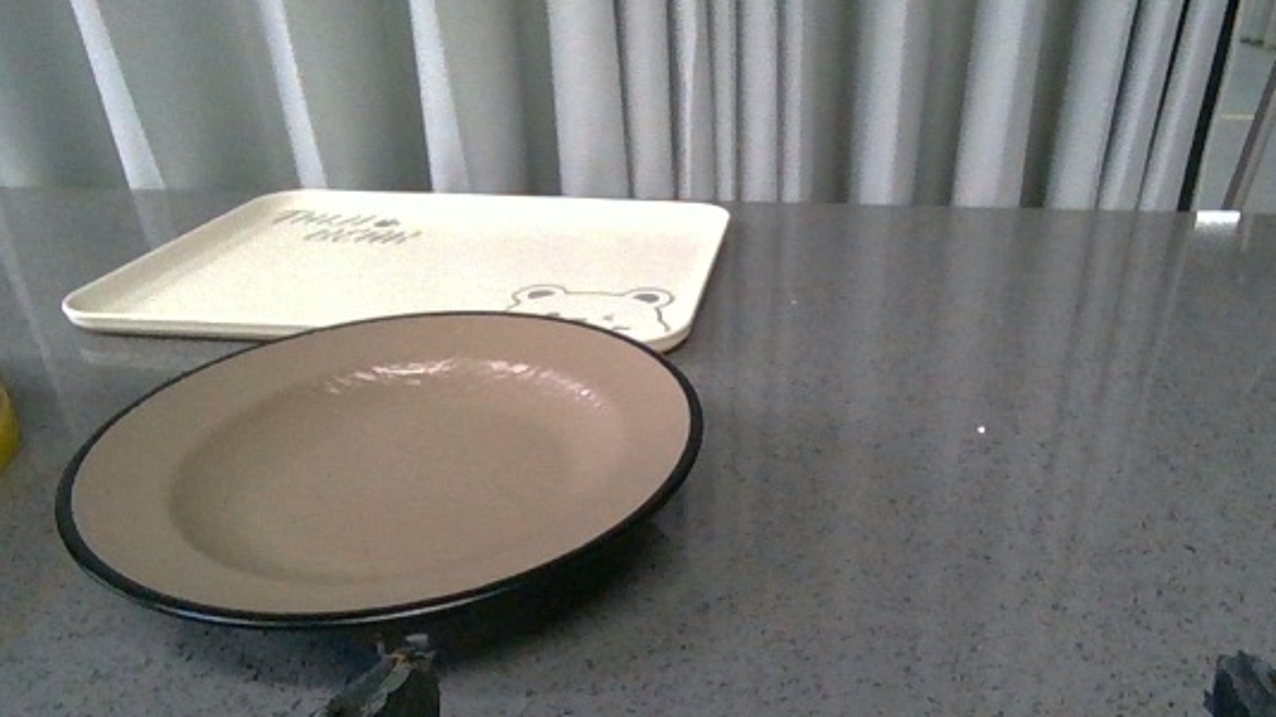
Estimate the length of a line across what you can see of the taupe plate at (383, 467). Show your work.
True size ≈ 21.7 cm
Edges: (58, 525), (699, 418)
Apparent size = √((699 - 58)² + (525 - 418)²) = 650 px
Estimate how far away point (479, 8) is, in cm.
74.6
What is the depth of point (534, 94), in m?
0.796
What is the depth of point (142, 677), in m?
0.310
